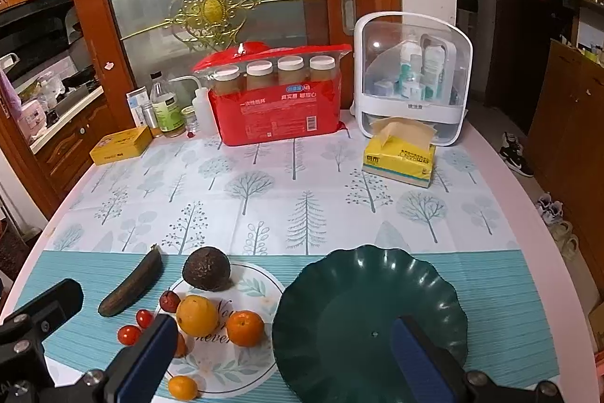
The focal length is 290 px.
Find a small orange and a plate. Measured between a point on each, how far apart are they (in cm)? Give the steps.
Small orange: pixel (244, 325), depth ≈ 32.2 cm
Plate: pixel (223, 368), depth ≈ 32.1 cm
Offset across the image ≈ 6.4 cm
Depth offset = 32.2 - 32.1 = 0.1 cm
Total distance = sqrt(offset across the image^2 + depth offset^2) = sqrt(6.4^2 + 0.1^2) = 6.4 cm
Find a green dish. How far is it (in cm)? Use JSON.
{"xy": [335, 315], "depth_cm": 35.0}
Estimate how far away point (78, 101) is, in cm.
135.8
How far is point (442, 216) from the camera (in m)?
0.44
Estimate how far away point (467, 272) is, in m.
0.36
